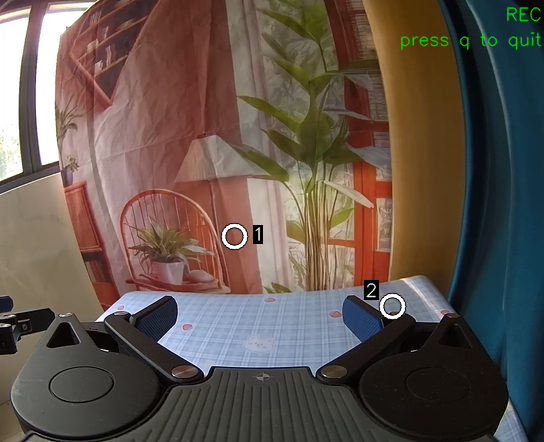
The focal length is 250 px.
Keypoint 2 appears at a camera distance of 0.547m.
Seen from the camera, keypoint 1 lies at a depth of 0.774m.
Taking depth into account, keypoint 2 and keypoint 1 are 0.492m apart.
